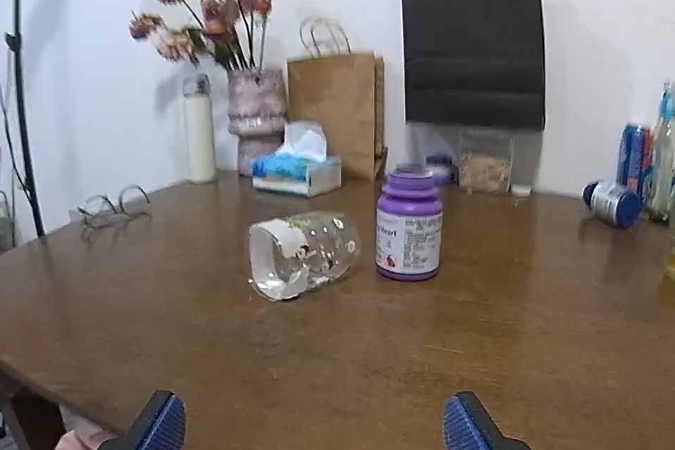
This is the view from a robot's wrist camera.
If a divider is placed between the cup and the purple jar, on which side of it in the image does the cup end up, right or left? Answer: left
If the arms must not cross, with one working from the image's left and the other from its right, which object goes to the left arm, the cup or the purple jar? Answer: the cup
